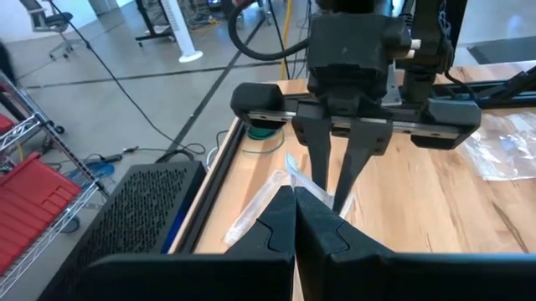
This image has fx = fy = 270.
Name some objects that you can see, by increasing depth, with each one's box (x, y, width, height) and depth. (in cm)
clear plastic bag: [224, 154, 132, 92]; 42.3 cm
clear plastic bag: [464, 112, 72, 69]; 43.7 cm
black perforated metal box: [39, 161, 167, 140]; 70.1 cm
red plastic bin: [0, 113, 14, 22]; 83.3 cm
metal wire shelf: [0, 114, 40, 38]; 89.6 cm
metal wire shelf: [0, 181, 99, 117]; 90.2 cm
red plastic bin: [0, 153, 81, 121]; 96.2 cm
white stand: [162, 0, 41, 63]; 329.8 cm
gray office chair: [20, 0, 65, 60]; 457.2 cm

